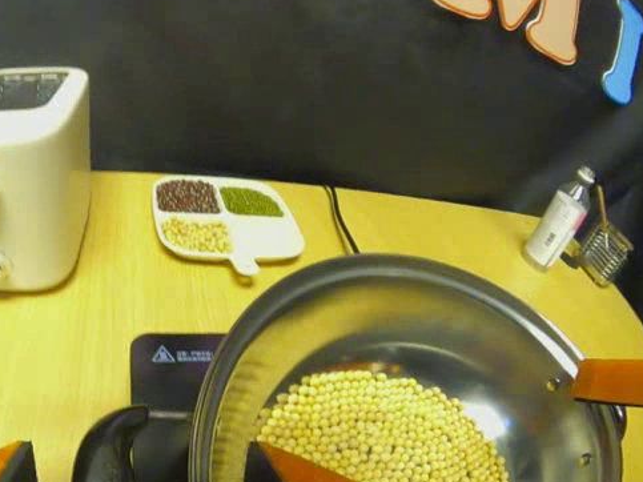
Pixel x=144, y=163 vs the black induction cooktop located at x=177, y=366, which is nearer the lens?
the black induction cooktop located at x=177, y=366
Tell me if the white toaster located at x=4, y=180 is nearer to the camera than 40 centimeters. Reply YES or NO.
YES
For pixel x=507, y=308 and pixel x=256, y=120, which is farther from the camera?
pixel x=256, y=120
how far the white toaster located at x=4, y=180 from pixel x=256, y=120
[centimeters]
33.2 centimeters
Is pixel x=292, y=79 at a shallower depth than pixel x=429, y=310? Reply YES or NO.
NO
